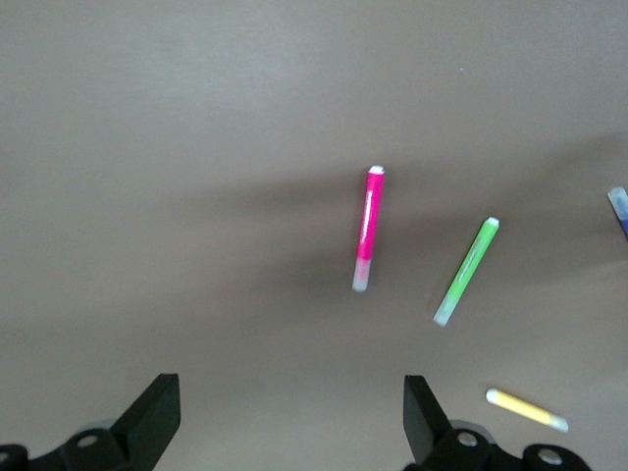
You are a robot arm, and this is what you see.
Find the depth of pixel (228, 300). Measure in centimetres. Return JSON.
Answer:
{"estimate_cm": 41.2}
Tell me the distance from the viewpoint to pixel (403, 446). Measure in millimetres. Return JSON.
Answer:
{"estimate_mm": 504}
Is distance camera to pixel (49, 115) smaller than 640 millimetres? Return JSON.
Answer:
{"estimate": true}
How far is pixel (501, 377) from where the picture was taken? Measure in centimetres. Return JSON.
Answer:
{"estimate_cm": 48.6}
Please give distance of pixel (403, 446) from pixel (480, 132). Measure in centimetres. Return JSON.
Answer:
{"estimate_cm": 40.7}
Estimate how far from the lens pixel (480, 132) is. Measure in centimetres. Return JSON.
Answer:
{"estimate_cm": 38.6}
